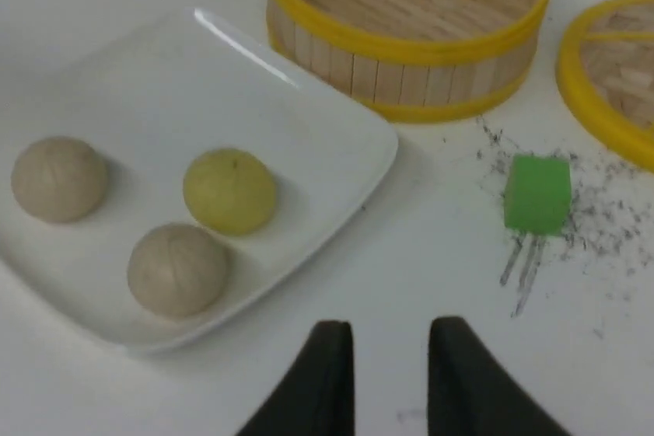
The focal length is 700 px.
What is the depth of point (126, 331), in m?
0.383
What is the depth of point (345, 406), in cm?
9.6
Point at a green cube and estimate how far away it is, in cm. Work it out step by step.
Position in the image: (537, 186)
Edge pixels: (534, 234), (541, 158)
Size in pixels = √((541 − 534)² + (234 − 158)²) = 76 px
True size ≈ 4.9 cm
Distance from the camera = focal length × true size ÷ size in pixels = 700 × 4.9 ÷ 76 = 45.1 cm
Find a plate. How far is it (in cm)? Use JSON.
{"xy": [185, 92], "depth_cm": 52.1}
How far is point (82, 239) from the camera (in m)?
0.425
